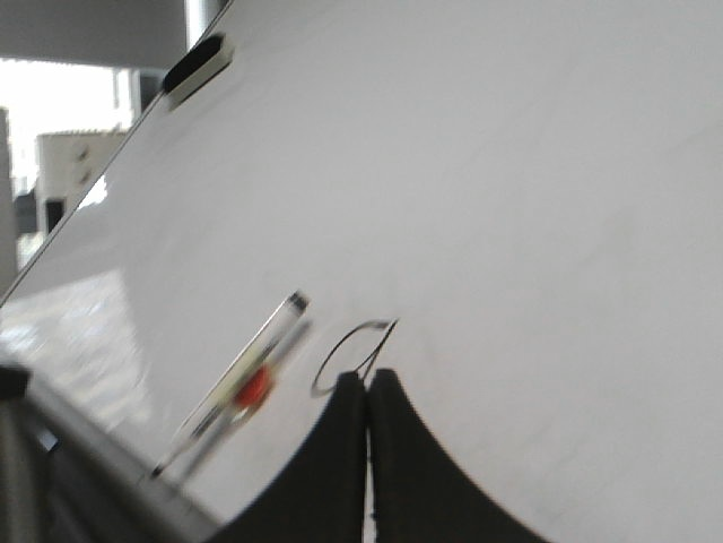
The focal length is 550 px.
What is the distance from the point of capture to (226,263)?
493 millimetres

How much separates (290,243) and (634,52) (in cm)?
27.5

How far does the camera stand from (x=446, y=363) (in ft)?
0.984

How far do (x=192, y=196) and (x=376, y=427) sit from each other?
0.565 metres

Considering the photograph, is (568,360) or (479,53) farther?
(479,53)

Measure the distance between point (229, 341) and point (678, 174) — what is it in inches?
12.53

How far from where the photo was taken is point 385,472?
7.6 centimetres

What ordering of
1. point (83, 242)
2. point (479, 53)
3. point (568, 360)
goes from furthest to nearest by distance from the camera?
point (83, 242) → point (479, 53) → point (568, 360)

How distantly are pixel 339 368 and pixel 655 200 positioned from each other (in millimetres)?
200

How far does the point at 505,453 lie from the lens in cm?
25.5

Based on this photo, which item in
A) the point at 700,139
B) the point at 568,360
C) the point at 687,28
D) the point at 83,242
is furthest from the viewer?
the point at 83,242

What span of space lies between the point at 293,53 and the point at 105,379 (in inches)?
16.31

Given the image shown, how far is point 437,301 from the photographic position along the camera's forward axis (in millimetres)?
327

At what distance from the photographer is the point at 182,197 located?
62.5cm

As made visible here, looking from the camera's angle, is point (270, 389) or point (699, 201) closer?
point (699, 201)

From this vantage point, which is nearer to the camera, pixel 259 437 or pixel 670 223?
pixel 670 223

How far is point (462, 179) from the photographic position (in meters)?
0.371

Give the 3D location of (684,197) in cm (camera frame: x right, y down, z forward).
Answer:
(15.6, -3.1, 27.3)

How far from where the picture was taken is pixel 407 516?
6.5cm

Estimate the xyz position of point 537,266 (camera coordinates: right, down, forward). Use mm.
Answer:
(93, 4, 300)

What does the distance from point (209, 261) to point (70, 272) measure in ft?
0.977

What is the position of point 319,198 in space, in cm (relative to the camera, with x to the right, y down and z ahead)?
(-3.9, -5.1, 46.1)

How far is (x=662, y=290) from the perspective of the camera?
0.839 ft
